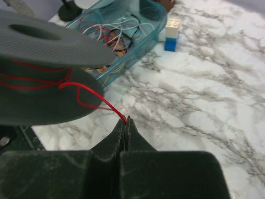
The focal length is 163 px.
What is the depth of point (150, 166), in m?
0.032
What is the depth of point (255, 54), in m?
0.426
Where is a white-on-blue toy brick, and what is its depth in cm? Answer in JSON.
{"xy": [171, 35], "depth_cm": 44.8}
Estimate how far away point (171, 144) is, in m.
0.383
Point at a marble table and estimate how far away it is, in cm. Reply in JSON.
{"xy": [207, 87], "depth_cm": 41.9}
